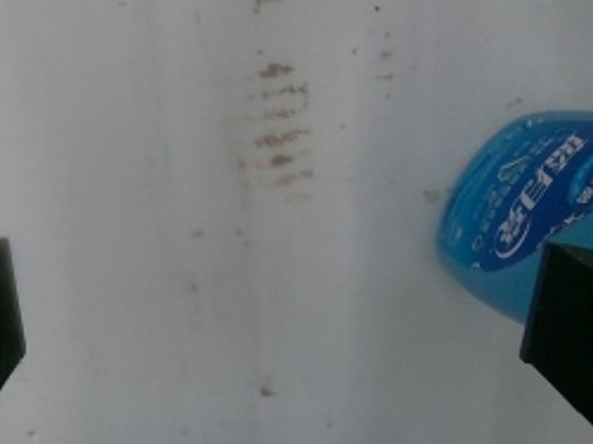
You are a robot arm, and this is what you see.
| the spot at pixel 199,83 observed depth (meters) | 0.264 |
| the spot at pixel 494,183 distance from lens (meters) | 0.237 |
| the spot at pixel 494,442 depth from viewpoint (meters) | 0.311 |
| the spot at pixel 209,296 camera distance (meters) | 0.288 |
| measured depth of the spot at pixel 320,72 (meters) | 0.265 |
